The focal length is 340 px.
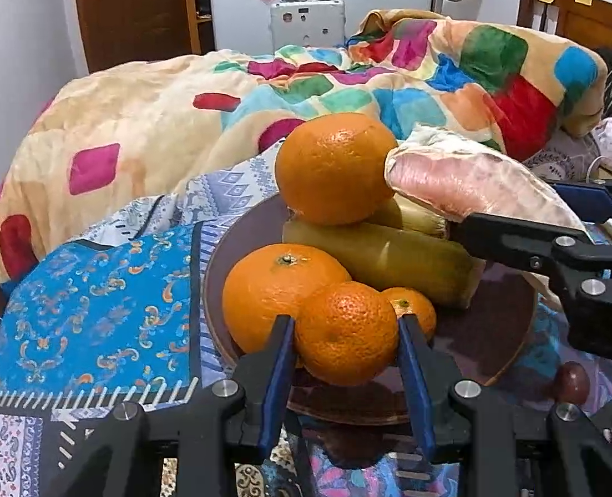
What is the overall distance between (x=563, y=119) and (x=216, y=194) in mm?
601

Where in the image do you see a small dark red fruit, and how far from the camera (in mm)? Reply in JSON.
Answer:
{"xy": [572, 382], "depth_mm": 120}

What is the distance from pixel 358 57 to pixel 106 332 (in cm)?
96.9

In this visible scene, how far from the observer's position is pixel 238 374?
8.8 cm

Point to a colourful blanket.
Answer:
[292,102]

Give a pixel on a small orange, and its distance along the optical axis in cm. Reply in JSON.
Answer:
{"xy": [348, 333], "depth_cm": 10.1}

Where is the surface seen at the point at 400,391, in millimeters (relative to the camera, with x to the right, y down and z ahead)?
(41, 64, 139)

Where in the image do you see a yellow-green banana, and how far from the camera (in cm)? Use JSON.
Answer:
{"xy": [387, 257], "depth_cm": 16.9}

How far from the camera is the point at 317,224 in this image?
18.5 cm

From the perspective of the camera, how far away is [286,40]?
4.679 feet

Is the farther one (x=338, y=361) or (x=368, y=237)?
(x=368, y=237)

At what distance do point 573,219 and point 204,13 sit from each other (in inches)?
80.93

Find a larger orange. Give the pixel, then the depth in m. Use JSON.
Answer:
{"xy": [274, 289], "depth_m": 0.140}

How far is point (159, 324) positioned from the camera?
0.647ft

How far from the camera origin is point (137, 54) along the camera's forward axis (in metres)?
1.98

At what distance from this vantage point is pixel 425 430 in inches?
2.56

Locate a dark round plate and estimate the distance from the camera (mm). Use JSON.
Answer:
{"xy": [479, 345], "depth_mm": 150}

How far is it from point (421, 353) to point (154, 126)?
50.9 cm

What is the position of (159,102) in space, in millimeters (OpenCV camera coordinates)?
(-280, -265, 552)

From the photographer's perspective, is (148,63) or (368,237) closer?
(368,237)

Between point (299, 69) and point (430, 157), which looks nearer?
point (430, 157)

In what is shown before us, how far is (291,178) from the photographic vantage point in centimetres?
16.1

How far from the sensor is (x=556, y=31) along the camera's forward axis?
942mm
